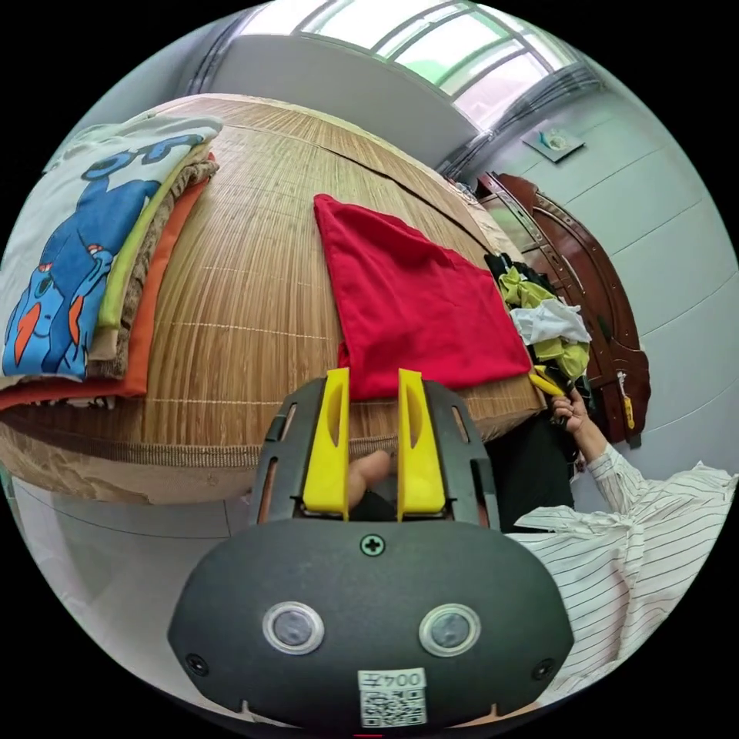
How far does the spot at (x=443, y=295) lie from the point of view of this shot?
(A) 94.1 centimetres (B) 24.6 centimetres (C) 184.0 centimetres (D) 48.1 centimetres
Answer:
D
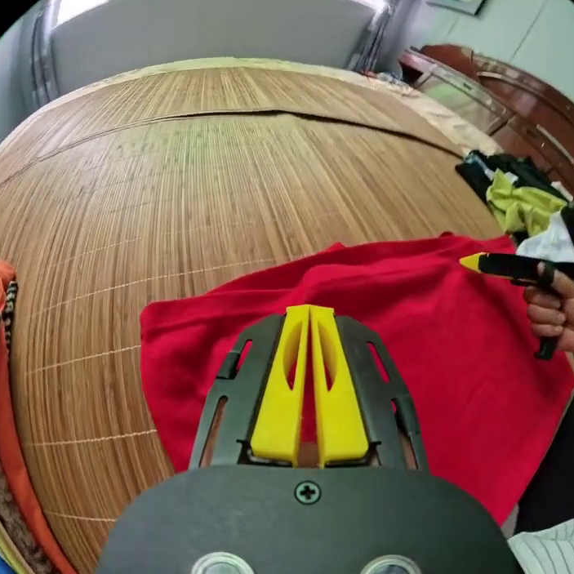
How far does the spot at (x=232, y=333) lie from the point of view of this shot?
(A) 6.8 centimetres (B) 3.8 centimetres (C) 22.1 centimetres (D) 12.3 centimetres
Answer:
C
